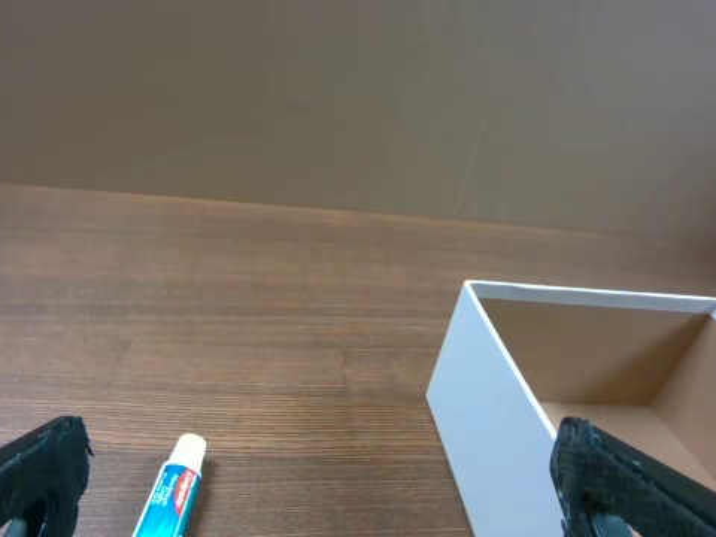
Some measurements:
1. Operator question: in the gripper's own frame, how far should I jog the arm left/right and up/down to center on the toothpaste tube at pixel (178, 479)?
Shift 7.4 centimetres left and 13.4 centimetres down.
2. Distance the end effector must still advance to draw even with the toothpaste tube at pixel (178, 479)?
Something like 10.4 centimetres.
